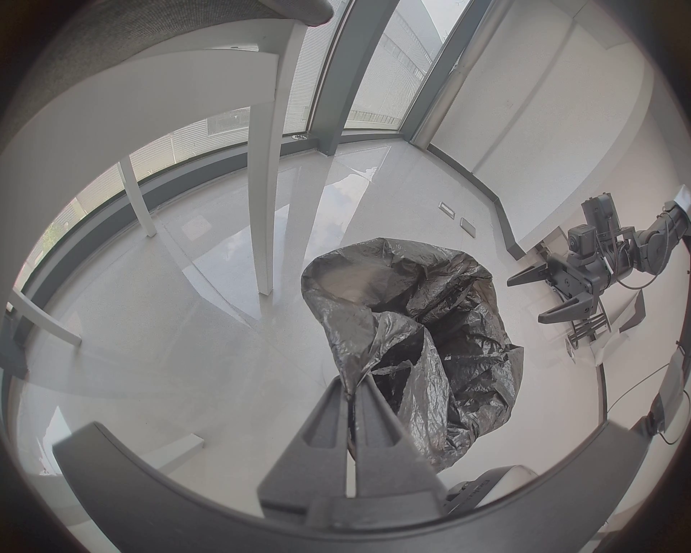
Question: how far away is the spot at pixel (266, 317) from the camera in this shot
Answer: 14.3 in

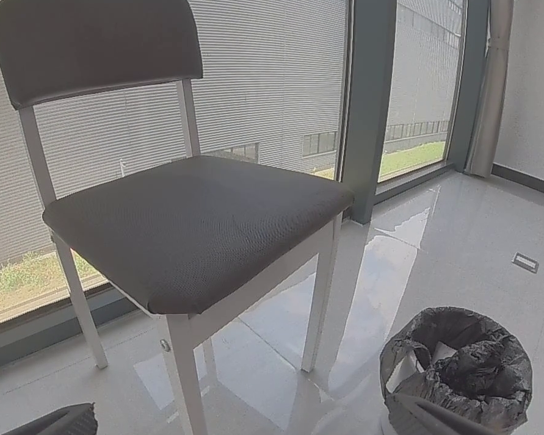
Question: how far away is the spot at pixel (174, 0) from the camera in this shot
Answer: 21.1 in

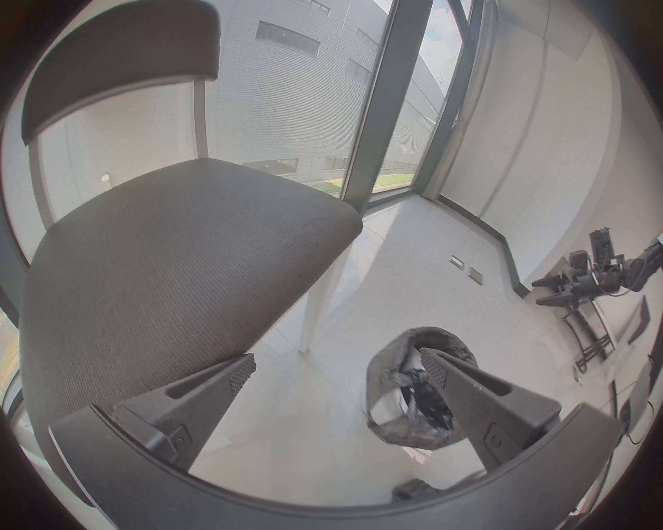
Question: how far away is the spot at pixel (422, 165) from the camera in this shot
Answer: 73.1 in

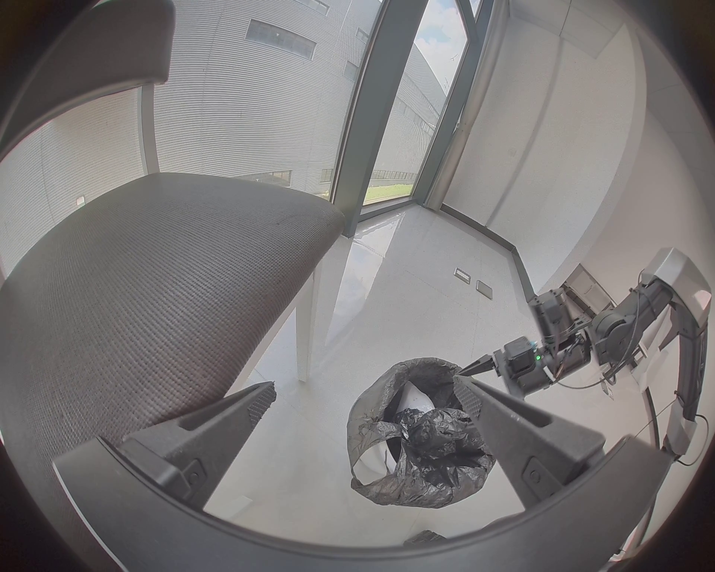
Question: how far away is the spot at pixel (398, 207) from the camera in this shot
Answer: 70.0 in

